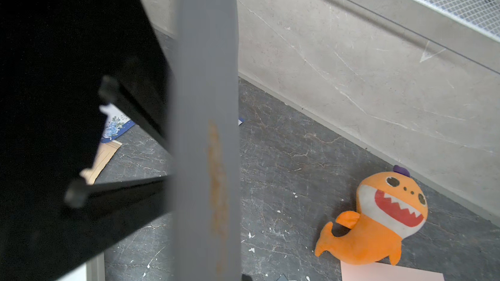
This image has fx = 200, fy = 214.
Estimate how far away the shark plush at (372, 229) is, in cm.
36.3
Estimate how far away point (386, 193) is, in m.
0.365
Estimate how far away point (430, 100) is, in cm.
39.5
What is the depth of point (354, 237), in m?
0.366
